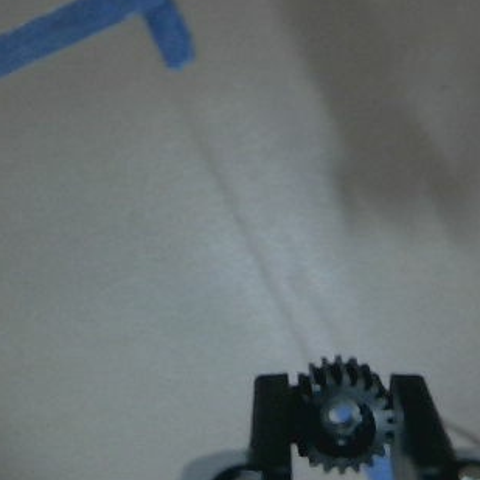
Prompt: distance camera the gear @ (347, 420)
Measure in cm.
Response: About 13.9 cm from the camera.

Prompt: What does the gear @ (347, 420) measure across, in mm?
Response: About 18 mm across.

